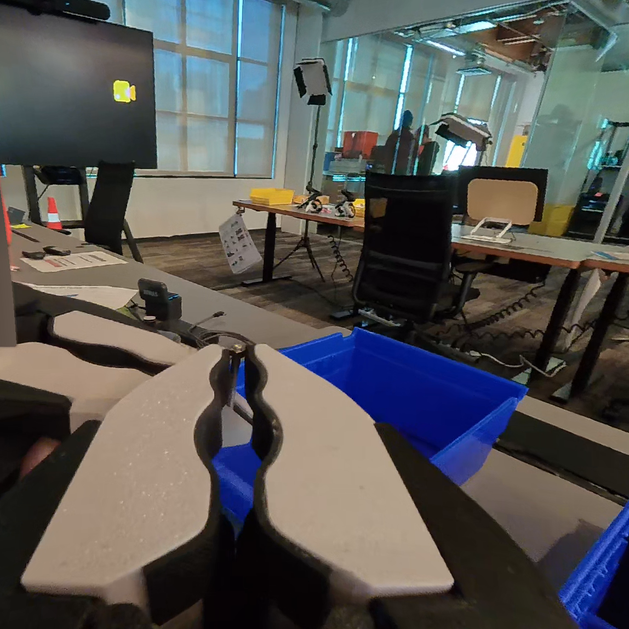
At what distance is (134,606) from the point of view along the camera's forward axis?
2.03 inches

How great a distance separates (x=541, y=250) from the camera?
2.44 meters

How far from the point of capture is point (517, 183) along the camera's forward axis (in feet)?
8.43

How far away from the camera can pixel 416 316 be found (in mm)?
2291

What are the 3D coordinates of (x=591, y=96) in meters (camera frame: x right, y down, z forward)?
(2.966, -2.311, 6.044)

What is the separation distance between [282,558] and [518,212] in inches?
111.50

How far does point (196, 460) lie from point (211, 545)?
1.7 centimetres

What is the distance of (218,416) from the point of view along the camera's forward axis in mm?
100

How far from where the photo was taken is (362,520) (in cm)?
7.2

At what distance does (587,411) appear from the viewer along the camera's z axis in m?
2.33

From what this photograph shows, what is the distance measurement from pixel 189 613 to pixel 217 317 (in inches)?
29.09

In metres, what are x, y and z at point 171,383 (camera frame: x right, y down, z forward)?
(-0.035, 0.018, 0.101)

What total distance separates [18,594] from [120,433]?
0.04 metres

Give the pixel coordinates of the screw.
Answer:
(238, 350)

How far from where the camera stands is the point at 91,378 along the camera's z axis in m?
0.13
